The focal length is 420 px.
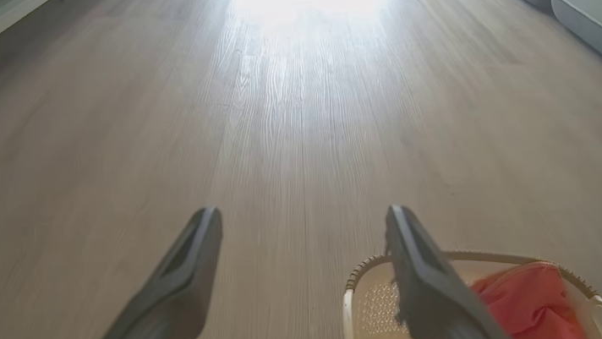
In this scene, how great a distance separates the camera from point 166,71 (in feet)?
3.990

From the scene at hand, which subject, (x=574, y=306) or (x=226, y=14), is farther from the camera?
(x=226, y=14)

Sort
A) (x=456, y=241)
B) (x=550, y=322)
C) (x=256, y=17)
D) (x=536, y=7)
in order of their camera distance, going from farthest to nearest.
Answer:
(x=536, y=7), (x=256, y=17), (x=456, y=241), (x=550, y=322)

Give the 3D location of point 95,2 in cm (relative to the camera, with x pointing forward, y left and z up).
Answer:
(168.6, 82.5, 67.4)

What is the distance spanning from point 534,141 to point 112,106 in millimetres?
1046

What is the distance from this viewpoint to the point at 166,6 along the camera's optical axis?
166.4 cm

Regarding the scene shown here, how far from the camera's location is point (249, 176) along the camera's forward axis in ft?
2.824

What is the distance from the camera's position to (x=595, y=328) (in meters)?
0.447

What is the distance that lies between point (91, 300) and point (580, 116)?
1202 mm

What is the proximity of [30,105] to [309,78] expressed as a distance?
2.402ft

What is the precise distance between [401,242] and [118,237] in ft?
2.393

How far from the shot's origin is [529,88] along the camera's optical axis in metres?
1.193

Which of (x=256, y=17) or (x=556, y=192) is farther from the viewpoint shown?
(x=256, y=17)

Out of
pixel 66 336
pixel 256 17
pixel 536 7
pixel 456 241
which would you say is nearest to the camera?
pixel 66 336

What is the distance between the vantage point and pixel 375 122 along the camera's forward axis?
1032 mm

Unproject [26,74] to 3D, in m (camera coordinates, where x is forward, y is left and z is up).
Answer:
(1.191, 0.778, 0.268)

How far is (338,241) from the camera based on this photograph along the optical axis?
2.381ft

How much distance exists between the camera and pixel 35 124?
3.288ft

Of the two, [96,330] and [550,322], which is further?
[96,330]

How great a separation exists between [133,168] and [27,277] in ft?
0.933

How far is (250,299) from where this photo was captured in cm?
63.4

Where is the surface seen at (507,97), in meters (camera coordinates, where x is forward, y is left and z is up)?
(1.148, -0.581, 0.202)

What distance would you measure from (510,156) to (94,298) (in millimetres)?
872
